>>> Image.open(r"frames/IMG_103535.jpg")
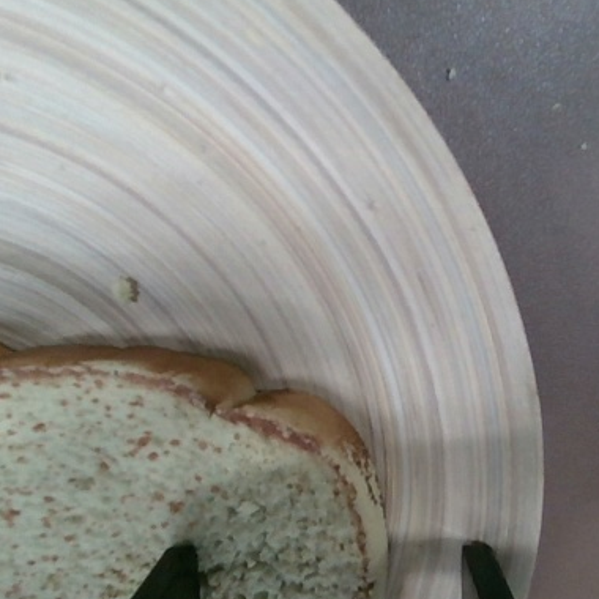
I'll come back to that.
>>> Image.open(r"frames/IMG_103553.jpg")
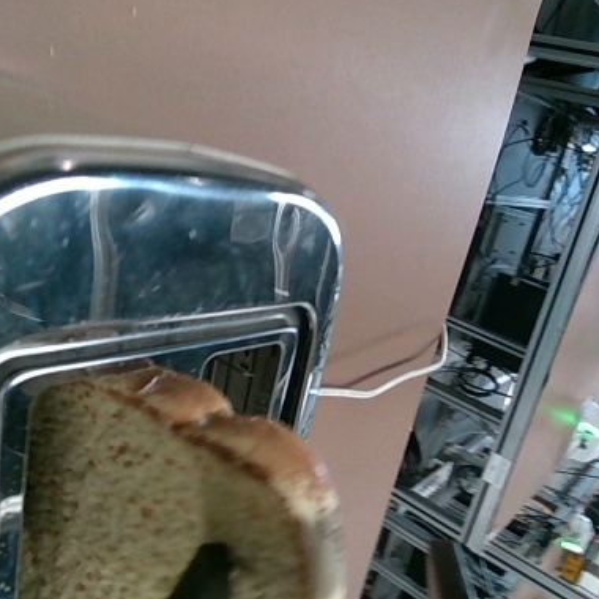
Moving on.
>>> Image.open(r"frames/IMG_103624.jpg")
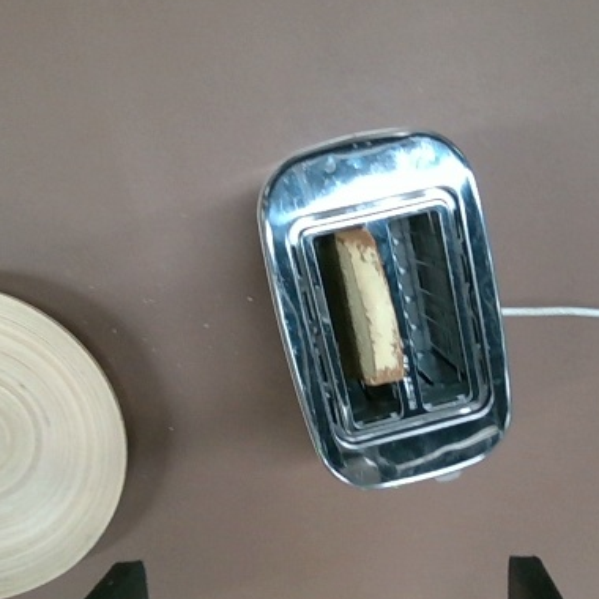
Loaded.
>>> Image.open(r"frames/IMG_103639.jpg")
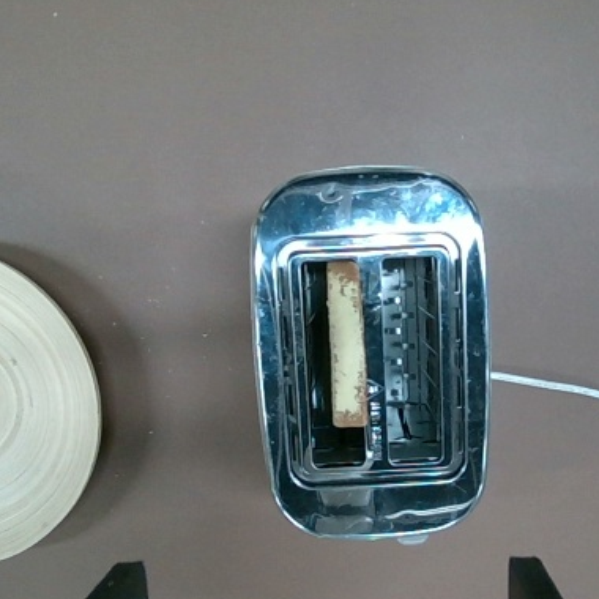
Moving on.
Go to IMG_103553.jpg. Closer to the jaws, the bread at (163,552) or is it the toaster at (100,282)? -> Of the toaster at (100,282) and the bread at (163,552), the fingertips are closer to the bread.
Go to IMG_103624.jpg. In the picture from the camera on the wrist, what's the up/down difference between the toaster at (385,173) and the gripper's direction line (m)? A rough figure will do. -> The TCP, moving up or down in the tool frame to center on the toaster at (385,173), needs to go 0.15 metres up.
